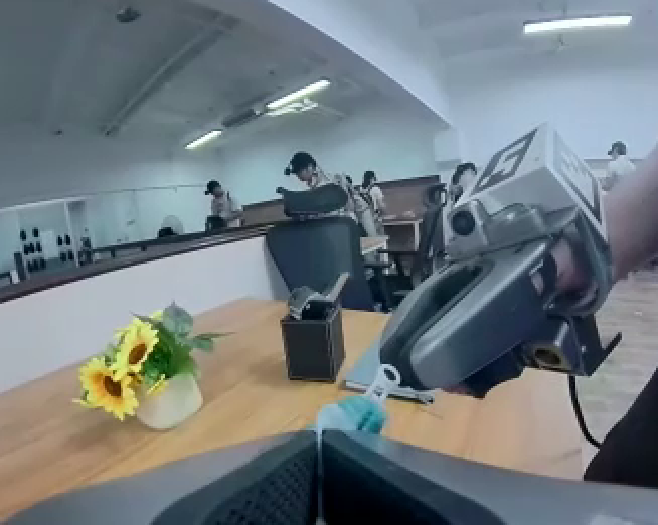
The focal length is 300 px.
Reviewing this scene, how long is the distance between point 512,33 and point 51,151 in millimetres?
6868

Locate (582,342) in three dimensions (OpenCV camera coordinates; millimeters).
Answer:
(158, 48, 154)

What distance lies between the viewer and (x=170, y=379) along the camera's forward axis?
1.330 feet

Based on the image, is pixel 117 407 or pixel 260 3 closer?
pixel 117 407

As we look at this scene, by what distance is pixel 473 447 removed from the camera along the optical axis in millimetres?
318

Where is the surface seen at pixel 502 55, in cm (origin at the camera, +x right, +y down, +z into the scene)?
(222.8, -270.2, 323.7)

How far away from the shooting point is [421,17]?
9.236 ft

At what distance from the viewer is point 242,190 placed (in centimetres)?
548.7

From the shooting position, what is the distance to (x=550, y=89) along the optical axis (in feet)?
9.90

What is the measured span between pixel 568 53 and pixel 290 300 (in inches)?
181.63

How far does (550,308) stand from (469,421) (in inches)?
11.24

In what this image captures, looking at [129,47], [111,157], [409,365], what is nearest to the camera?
[409,365]

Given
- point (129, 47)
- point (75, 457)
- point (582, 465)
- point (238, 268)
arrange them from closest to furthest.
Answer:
point (582, 465) < point (75, 457) < point (238, 268) < point (129, 47)

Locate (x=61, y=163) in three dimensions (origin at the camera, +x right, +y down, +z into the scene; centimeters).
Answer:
(-452.2, -175.4, 404.4)

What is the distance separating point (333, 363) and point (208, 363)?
0.30 meters

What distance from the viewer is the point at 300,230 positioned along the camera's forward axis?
1.29m

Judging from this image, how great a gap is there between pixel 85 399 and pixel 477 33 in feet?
14.76

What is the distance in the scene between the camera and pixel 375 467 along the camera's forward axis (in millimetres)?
75

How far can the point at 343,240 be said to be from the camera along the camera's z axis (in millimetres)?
1422

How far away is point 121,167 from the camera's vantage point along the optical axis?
15.993 feet

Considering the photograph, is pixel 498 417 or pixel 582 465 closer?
pixel 582 465

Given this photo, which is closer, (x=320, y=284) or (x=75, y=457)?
(x=75, y=457)

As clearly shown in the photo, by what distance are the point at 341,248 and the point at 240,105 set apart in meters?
4.50
